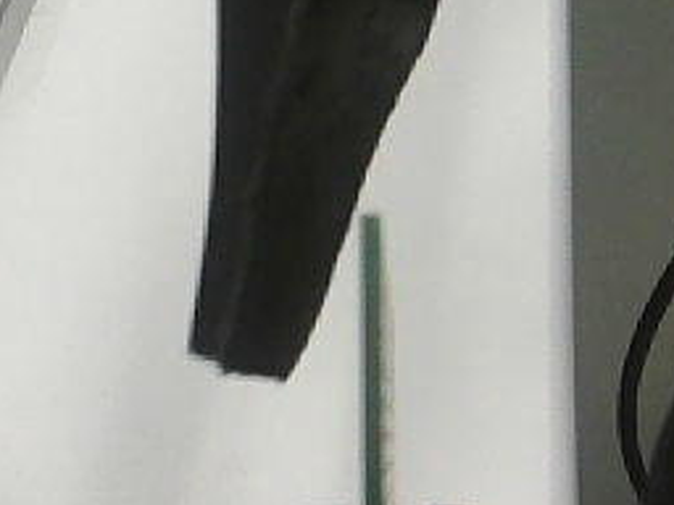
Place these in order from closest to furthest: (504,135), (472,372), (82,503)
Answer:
(82,503), (472,372), (504,135)

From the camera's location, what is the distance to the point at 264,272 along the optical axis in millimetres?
152

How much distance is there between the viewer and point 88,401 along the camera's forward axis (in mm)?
331

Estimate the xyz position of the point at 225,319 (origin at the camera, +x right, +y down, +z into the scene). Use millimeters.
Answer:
(-13, 8, 152)

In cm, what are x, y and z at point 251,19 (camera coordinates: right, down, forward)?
(-1.0, -2.6, 14.7)

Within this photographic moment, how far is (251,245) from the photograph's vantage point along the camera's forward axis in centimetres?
14.9

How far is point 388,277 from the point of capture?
0.36 metres

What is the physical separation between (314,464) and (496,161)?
120 mm

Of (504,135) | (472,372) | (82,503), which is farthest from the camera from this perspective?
(504,135)

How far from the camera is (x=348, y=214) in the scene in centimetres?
16.4

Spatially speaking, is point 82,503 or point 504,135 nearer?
point 82,503

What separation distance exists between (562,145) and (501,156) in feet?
0.07

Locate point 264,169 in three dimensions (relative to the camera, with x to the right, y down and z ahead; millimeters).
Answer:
(-8, -9, 147)

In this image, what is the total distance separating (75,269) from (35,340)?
26 millimetres

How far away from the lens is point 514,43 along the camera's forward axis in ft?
1.40

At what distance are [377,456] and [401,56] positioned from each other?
55 mm

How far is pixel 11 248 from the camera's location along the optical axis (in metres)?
0.36

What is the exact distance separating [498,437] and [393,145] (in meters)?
0.11

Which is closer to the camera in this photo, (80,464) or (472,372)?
(80,464)

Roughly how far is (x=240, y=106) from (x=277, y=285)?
0.02 m

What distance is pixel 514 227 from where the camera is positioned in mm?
374

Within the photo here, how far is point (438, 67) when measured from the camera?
417 mm
